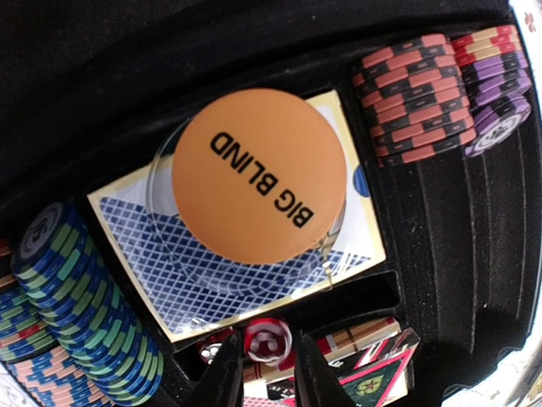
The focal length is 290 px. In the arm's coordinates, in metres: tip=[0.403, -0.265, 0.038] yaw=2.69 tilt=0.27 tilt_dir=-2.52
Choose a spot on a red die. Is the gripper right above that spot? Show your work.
Red die: pixel (268, 337)
Going straight down, the gripper lands at: (266, 331)
Error right in the image ≈ 0.000 m
Error up in the image ≈ -0.003 m
Image right, in the arm's axes = (cos(yaw), sin(yaw)) = (cos(2.69), sin(2.69)) = (-0.900, 0.436)
Image up, in the arm's axes = (-sin(yaw), cos(yaw)) = (-0.436, -0.900)
Move = error right × image right + error up × image up = 0.000 × (-0.900, 0.436) + (-0.003) × (-0.436, -0.900) = (0.001, 0.003) m
New position = tip + move = (0.403, -0.265) + (0.001, 0.003) = (0.404, -0.262) m
Distance to move = √(0.001² + 0.003²) = 0.003 m
Lined up (within 0.02 m)? 0.003 < 0.02, so yes
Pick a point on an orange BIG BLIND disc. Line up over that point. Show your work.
Orange BIG BLIND disc: pixel (258, 169)
Going straight down, the gripper lands at: (266, 331)
Error right in the image ≈ -0.004 m
Error up in the image ≈ 0.063 m
Image right, in the arm's axes = (cos(yaw), sin(yaw)) = (cos(2.69), sin(2.69)) = (-0.900, 0.436)
Image up, in the arm's axes = (-sin(yaw), cos(yaw)) = (-0.436, -0.900)
Move = error right × image right + error up × image up = -0.004 × (-0.900, 0.436) + 0.063 × (-0.436, -0.900) = (-0.024, -0.058) m
New position = tip + move = (0.403, -0.265) + (-0.024, -0.058) = (0.379, -0.323) m
Distance to move = √((-0.024)² + (-0.058)²) = 0.063 m
Lined up before moving (within 0.02 m)? 0.063 ≥ 0.02, so no
